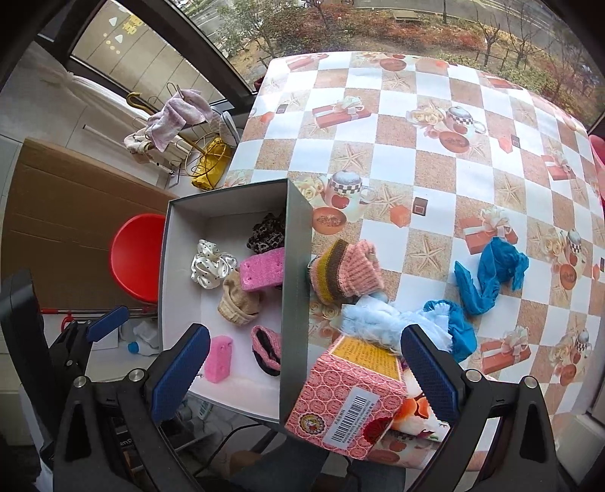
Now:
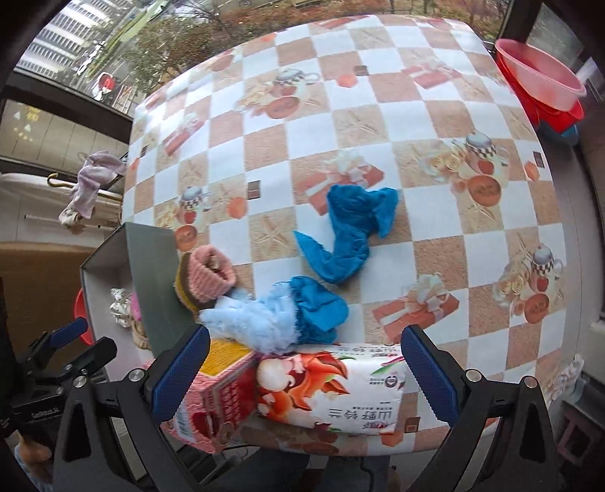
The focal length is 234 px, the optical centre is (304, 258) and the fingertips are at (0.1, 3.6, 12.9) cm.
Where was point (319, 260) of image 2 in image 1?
[476, 294]
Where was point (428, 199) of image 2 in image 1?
[537, 270]
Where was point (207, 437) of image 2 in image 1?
[370, 443]
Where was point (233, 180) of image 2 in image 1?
[399, 187]
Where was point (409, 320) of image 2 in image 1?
[499, 358]
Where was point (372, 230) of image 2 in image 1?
[502, 281]
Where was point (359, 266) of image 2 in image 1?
[490, 307]
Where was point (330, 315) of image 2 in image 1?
[470, 340]
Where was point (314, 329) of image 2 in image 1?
[460, 349]
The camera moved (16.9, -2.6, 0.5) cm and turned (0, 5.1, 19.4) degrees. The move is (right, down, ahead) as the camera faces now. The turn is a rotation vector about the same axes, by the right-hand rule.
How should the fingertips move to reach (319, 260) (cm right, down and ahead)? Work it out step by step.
In image 1: (476, 294)
Lens distortion: too large to triangulate
Estimated depth ~ 22.9 cm
Right of the camera = (x - centre x) * depth / focal length = (319 - 304) * 22.9 / 234 = 1.5 cm
Down from the camera = (y - centre y) * depth / focal length = (260 - 258) * 22.9 / 234 = 0.2 cm
Offset = (right, down, depth) - fingertips = (1.5, 0.2, 22.9) - (0.1, 3.6, 12.9) = (1.4, -3.4, 10.0) cm
Between the fingers? no
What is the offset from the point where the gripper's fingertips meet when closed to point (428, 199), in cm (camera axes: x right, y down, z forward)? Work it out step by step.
In image 1: (537, 270)
Lens distortion: too large to triangulate
Estimated depth ~ 23.9 cm
Right of the camera ~ 14.5 cm
Down from the camera ~ -7.0 cm
Offset = (right, down, depth) - fingertips = (14.5, -7.0, 23.9) - (0.1, 3.6, 12.9) = (14.4, -10.6, 11.0) cm
Between the fingers? no
